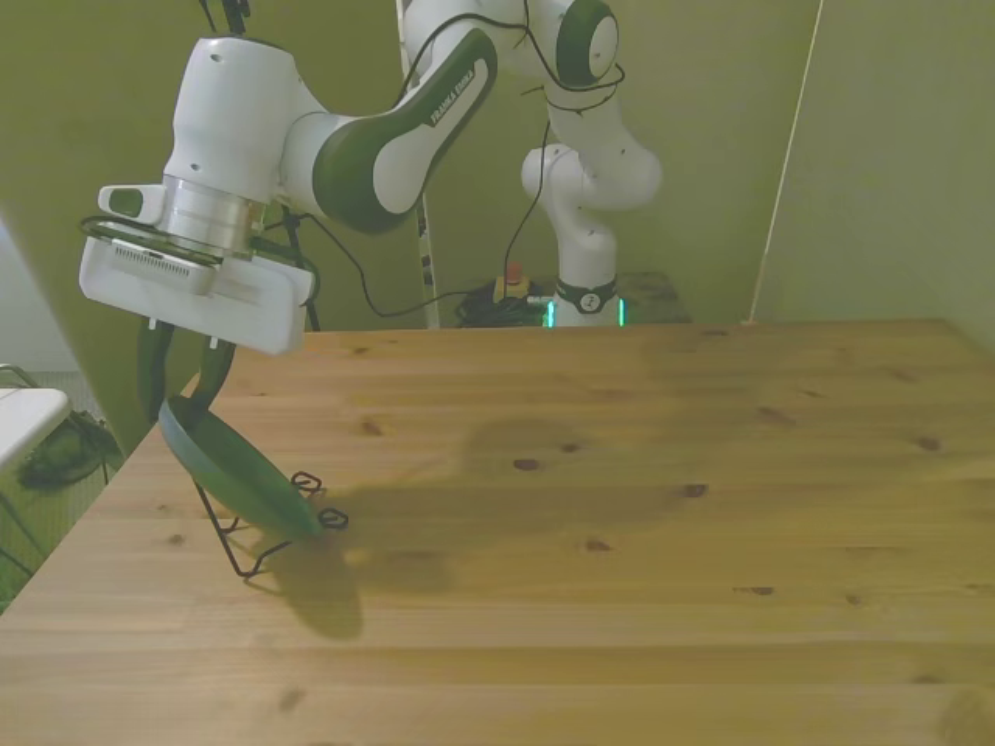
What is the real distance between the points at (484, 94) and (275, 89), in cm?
20.9
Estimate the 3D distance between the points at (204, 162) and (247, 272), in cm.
9.3
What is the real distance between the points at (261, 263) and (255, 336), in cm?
6.4
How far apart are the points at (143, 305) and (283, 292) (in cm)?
13.0
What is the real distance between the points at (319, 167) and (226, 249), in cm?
10.5
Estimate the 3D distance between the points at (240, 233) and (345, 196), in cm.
9.7
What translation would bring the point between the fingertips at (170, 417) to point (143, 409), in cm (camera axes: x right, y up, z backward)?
-1.9, 0.8, 1.0
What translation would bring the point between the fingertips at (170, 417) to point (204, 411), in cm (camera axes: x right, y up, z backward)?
3.4, 0.6, 0.4
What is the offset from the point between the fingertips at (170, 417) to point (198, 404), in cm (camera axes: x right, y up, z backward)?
3.5, 1.3, 1.7
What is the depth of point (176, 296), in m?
0.535
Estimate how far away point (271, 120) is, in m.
0.507
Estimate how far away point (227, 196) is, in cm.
50.1
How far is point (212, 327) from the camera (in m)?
0.536
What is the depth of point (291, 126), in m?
0.549
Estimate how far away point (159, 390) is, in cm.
57.8
